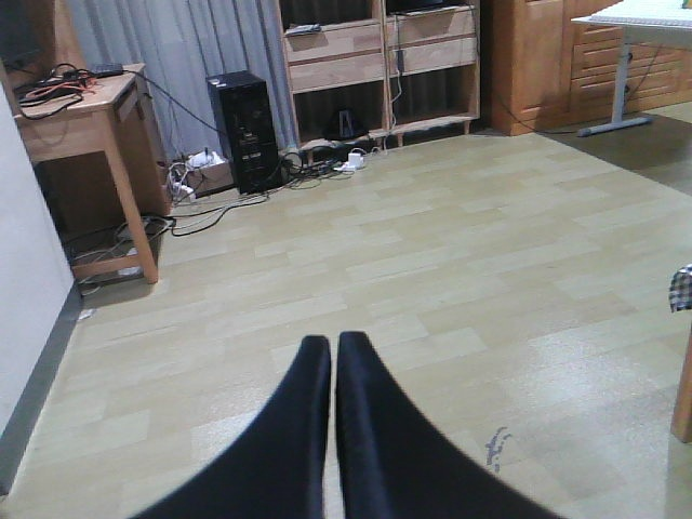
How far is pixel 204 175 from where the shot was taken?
299.1 centimetres

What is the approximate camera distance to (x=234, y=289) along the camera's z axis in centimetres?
204.4

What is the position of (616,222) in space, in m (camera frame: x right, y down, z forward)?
(1.133, -0.056, 2.145)

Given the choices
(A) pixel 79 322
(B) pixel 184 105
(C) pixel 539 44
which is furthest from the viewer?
(B) pixel 184 105

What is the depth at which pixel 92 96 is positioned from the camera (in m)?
2.01

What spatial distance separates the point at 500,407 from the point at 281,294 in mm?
892

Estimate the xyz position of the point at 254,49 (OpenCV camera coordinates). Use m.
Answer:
(-0.489, -1.171, 3.350)

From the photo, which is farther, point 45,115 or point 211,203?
point 211,203

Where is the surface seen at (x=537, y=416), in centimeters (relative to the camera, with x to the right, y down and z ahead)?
(49.4, 43.6, 129.5)

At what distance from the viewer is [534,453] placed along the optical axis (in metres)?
1.20

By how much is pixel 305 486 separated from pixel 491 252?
207.4 cm

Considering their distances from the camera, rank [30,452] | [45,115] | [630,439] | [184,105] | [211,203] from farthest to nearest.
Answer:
[184,105] → [211,203] → [45,115] → [30,452] → [630,439]

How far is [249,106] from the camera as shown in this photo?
2.79 meters

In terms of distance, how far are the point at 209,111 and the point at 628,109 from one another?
8.901 ft

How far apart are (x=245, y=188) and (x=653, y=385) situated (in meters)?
2.15

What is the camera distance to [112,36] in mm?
3170

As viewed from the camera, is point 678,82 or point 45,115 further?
point 678,82

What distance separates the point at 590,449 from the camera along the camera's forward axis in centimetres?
119.4

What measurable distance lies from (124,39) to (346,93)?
1.38m

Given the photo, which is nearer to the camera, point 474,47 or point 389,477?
point 389,477

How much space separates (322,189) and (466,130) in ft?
3.88

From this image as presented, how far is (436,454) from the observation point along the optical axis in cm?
8.1

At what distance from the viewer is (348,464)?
0.08 m
